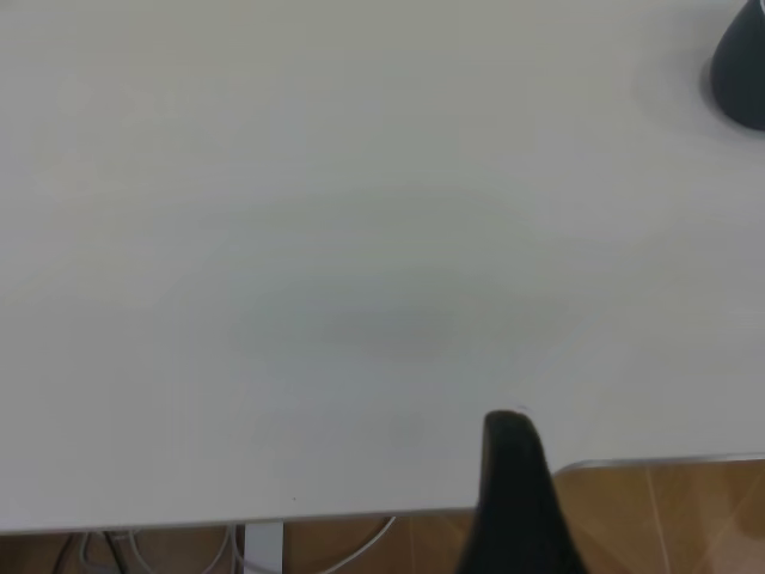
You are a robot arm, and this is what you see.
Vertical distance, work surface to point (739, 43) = 69 mm
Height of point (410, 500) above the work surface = 0 mm
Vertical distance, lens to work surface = 458 mm
